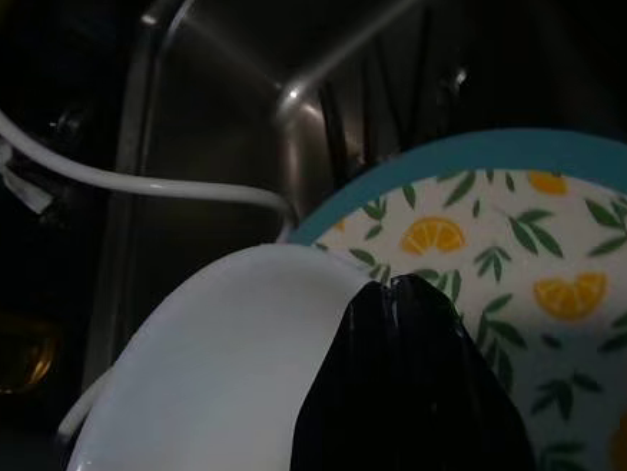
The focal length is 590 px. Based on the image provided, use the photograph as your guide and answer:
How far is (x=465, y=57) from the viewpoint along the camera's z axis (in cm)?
53.1

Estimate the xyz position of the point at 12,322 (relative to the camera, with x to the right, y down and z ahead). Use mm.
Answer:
(-223, 65, 449)

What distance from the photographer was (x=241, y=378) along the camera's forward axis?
0.17 meters

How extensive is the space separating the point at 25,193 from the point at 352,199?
0.38 m

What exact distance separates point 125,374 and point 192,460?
0.105 feet

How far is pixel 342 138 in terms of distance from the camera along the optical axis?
64.3 centimetres

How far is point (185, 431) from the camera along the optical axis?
170 mm

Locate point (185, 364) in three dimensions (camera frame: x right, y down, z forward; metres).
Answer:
(-0.035, 0.036, 0.165)

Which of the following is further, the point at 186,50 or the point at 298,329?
the point at 186,50

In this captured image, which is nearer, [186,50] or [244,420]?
[244,420]

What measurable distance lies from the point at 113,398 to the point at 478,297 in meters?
0.11

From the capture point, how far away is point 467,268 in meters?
0.17

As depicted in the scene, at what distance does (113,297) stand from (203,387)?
0.32 m

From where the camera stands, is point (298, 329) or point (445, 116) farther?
point (445, 116)

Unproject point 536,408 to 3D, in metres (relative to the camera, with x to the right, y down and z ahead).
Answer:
(0.056, 0.043, 0.143)

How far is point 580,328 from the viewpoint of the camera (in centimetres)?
14.2

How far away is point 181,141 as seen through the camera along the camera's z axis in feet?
1.97

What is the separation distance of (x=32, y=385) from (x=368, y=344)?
41.5 centimetres

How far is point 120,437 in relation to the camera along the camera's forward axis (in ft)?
0.54

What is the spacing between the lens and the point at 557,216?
155 millimetres

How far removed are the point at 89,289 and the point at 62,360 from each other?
55 millimetres
